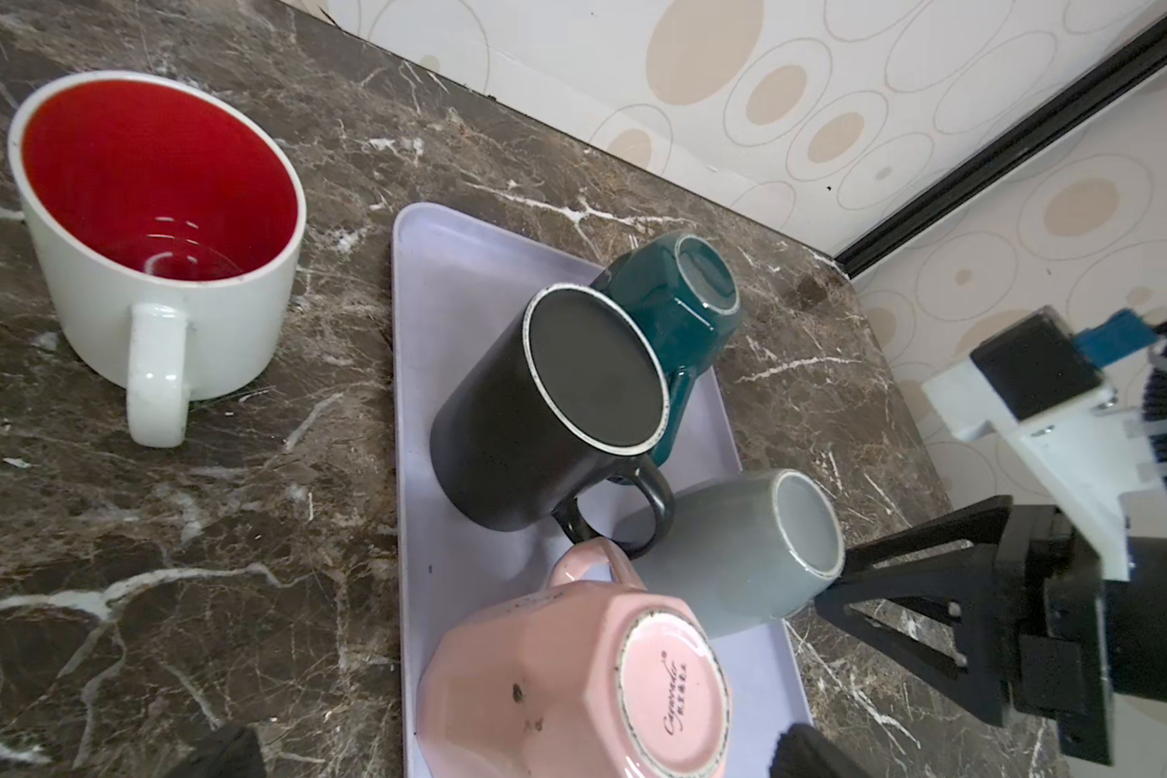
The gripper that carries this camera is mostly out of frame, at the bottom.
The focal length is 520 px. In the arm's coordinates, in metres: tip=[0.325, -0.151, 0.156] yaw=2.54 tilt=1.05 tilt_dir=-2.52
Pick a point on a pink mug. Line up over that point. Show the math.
Pink mug: pixel (550, 704)
Going straight down, the gripper lands at: (323, 762)
Error right in the image ≈ 0.043 m
Error up in the image ≈ 0.014 m
Image right, in the arm's axes = (cos(yaw), sin(yaw)) = (cos(2.54), sin(2.54)) = (-0.824, 0.566)
Image up, in the arm's axes = (-sin(yaw), cos(yaw)) = (-0.566, -0.824)
Move = error right · image right + error up · image up = 0.043 · (-0.824, 0.566) + 0.014 · (-0.566, -0.824) = (-0.043, 0.013) m
New position = tip + move = (0.325, -0.151) + (-0.043, 0.013) = (0.282, -0.138) m
Length of the move = √((-0.043)² + 0.013²) = 0.045 m
Lined up already (within 0.02 m)? 0.045 ≥ 0.02, so no
